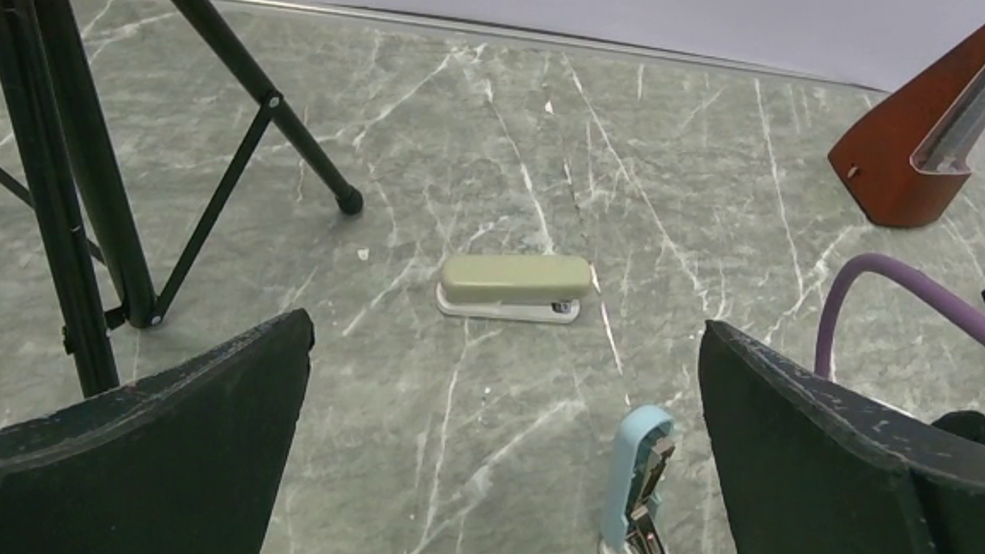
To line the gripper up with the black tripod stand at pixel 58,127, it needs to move 0.157 m left.
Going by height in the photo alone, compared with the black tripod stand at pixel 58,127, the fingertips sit lower.
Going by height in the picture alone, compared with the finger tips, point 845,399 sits lower.
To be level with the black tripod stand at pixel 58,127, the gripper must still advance 0.095 m.
